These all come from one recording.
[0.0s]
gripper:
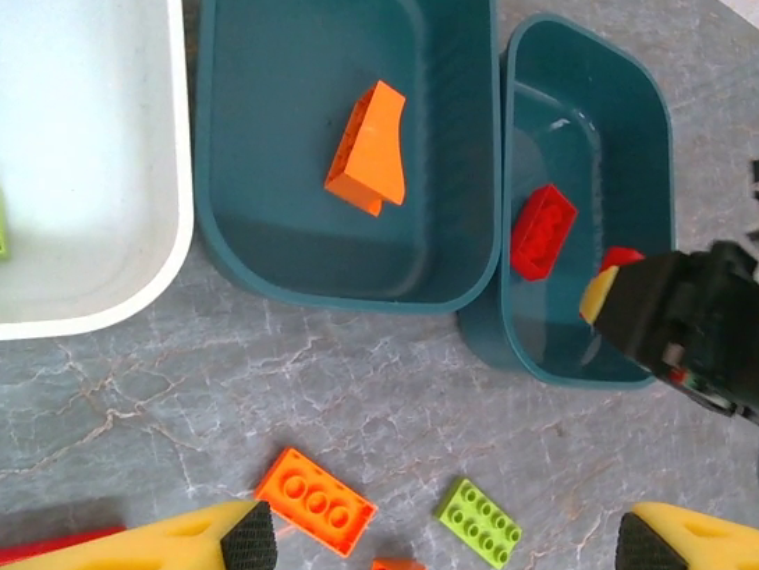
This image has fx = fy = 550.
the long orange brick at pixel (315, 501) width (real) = 3 centimetres
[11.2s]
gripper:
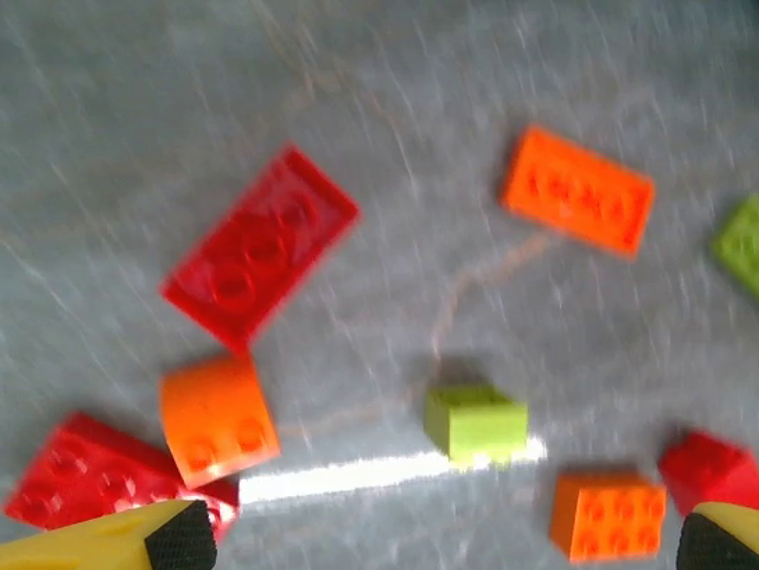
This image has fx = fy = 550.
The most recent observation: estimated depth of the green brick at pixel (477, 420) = 20 centimetres
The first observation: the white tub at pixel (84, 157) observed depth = 26 centimetres
